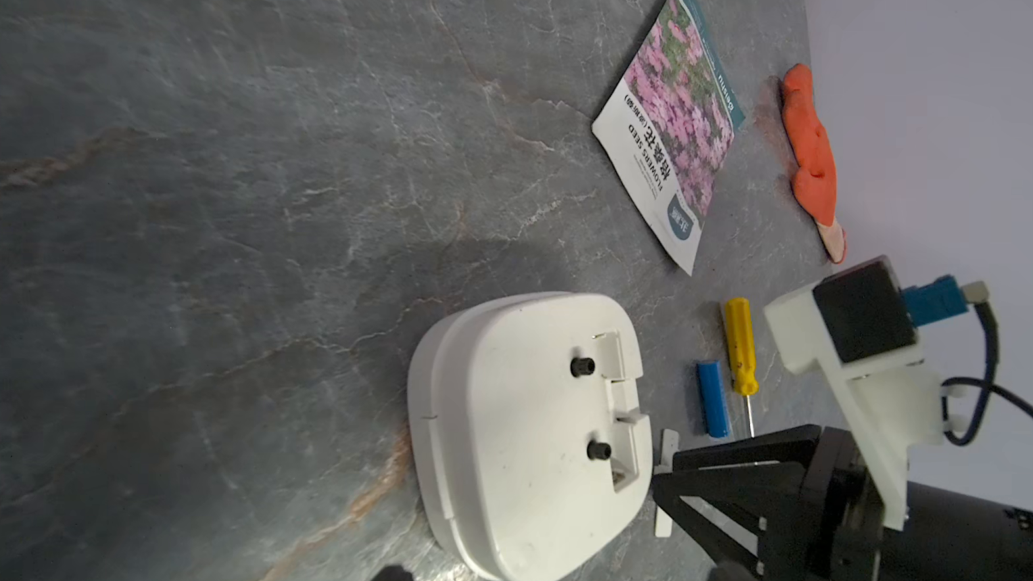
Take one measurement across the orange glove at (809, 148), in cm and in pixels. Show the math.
Physical size ≈ 18.8 cm
Opposite edges: (797, 64), (823, 242)
Size in pixels = √((823 - 797)² + (242 - 64)²) = 180 px
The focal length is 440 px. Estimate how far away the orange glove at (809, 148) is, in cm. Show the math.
Distance from the camera = focal length · physical size / size in pixels = 440 · 18.8 / 180 = 46.0 cm
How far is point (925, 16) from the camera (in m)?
0.520
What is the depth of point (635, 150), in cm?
25.2
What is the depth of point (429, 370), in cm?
14.1
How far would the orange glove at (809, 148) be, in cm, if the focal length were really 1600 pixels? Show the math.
Distance from the camera = focal length · physical size / size in pixels = 1600 · 18.8 / 180 = 167.1 cm
